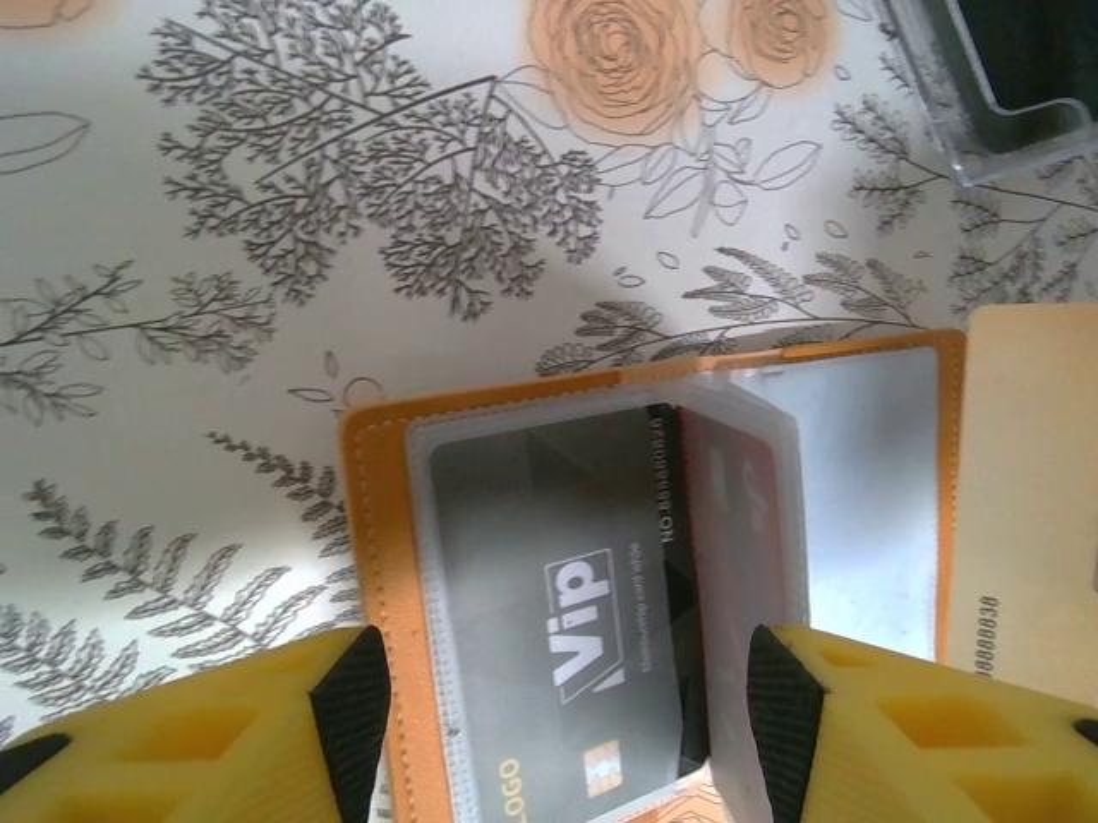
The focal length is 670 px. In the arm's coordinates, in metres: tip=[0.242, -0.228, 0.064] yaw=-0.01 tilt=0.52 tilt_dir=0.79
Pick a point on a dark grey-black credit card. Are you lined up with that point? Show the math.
Dark grey-black credit card: pixel (555, 515)
Going straight down, the gripper lands at: (490, 571)
Gap right in the image ≈ 0.014 m
Gap up in the image ≈ 0.010 m
Image right, in the arm's axes = (cos(yaw), sin(yaw)) = (cos(-0.01), sin(-0.01)) = (1.000, -0.010)
Image up, in the arm's axes = (-sin(yaw), cos(yaw)) = (0.010, 1.000)
Move = gap right · image right + gap up · image up = 0.014 · (1.000, -0.010) + 0.010 · (0.010, 1.000) = (0.014, 0.010) m
New position = tip + move = (0.242, -0.228) + (0.014, 0.010) = (0.256, -0.218) m
Length of the move = √(0.014² + 0.010²) = 0.017 m
Lined up (within 0.02 m)? 0.017 < 0.02, so yes
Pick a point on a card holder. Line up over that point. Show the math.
Card holder: pixel (844, 415)
Going straight down, the gripper lands at: (490, 571)
Gap right in the image ≈ 0.088 m
Gap up in the image ≈ 0.027 m
Image right, in the arm's axes = (cos(yaw), sin(yaw)) = (cos(-0.01), sin(-0.01)) = (1.000, -0.010)
Image up, in the arm's axes = (-sin(yaw), cos(yaw)) = (0.010, 1.000)
Move = gap right · image right + gap up · image up = 0.088 · (1.000, -0.010) + 0.027 · (0.010, 1.000) = (0.088, 0.026) m
New position = tip + move = (0.242, -0.228) + (0.088, 0.026) = (0.330, -0.202) m
Length of the move = √(0.088² + 0.026²) = 0.092 m
Already lined up (within 0.02 m)? 0.092 ≥ 0.02, so no
